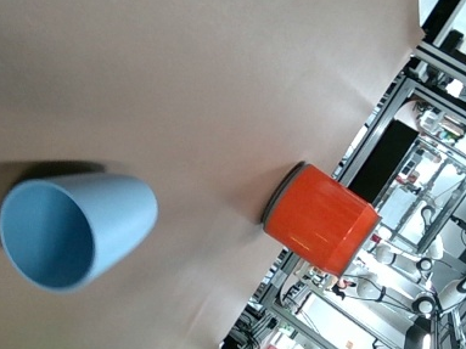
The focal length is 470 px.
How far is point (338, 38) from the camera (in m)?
0.724
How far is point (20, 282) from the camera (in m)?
0.391
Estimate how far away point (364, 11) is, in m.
0.754
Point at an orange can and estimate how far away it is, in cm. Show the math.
Position in the image: (313, 214)
Edges: (296, 252), (342, 185)
Size in the image = √((342 - 296)² + (252 - 185)²) = 81 px
Actual size ≈ 17.0 cm
Distance from the camera = focal length · actual size / size in the image = 470 · 17.0 / 81 = 98.6 cm
